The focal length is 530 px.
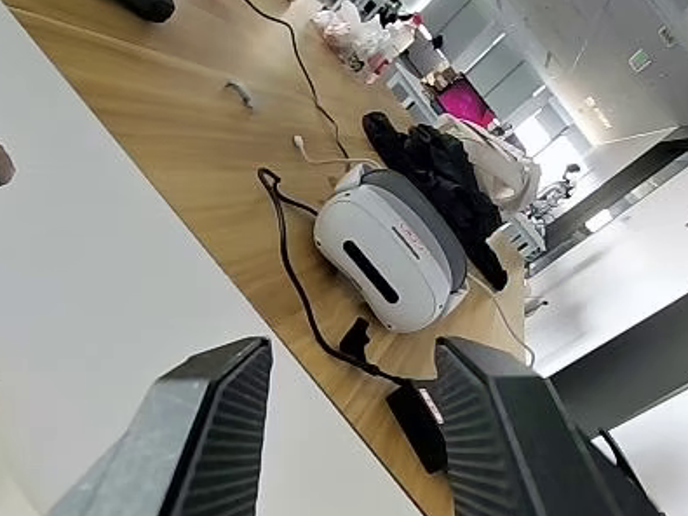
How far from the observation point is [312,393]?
369 mm

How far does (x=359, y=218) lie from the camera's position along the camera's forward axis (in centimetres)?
50.6

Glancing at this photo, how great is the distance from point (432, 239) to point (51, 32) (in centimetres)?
35.9

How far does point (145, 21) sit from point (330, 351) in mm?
409

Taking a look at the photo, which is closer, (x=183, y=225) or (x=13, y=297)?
(x=13, y=297)

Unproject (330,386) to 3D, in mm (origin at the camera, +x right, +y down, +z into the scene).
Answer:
(-11, 98, 396)

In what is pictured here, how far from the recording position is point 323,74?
1.075 metres

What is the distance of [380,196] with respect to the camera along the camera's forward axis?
518 mm

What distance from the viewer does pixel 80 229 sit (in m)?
0.305

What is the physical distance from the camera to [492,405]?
0.225 feet

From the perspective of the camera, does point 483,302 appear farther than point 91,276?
Yes

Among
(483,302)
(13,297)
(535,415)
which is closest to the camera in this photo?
(535,415)

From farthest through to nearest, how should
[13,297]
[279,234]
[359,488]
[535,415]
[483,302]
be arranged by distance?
[483,302]
[279,234]
[359,488]
[13,297]
[535,415]

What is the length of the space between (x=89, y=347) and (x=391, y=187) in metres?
0.353

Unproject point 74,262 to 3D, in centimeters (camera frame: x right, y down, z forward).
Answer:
(-14.2, 0.3, 28.5)

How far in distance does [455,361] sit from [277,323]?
321 millimetres

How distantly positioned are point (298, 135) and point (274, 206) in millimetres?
227

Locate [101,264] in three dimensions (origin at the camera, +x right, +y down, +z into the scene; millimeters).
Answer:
(-133, 4, 298)

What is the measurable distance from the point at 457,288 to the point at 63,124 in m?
0.370

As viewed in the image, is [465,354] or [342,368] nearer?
[465,354]

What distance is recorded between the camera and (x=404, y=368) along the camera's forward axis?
0.501 meters

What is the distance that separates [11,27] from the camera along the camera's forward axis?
1.274 ft

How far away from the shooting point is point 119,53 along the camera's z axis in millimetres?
498
